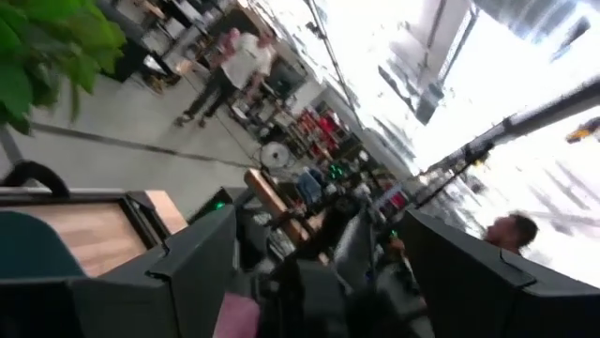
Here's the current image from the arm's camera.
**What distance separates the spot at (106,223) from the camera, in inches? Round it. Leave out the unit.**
25

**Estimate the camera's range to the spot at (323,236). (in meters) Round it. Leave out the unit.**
0.59

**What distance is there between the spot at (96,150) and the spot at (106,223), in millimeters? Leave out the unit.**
1940

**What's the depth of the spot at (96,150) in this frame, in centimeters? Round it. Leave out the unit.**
222

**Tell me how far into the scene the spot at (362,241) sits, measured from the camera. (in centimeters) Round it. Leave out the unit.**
45

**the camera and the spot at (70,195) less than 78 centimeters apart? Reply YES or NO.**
YES.

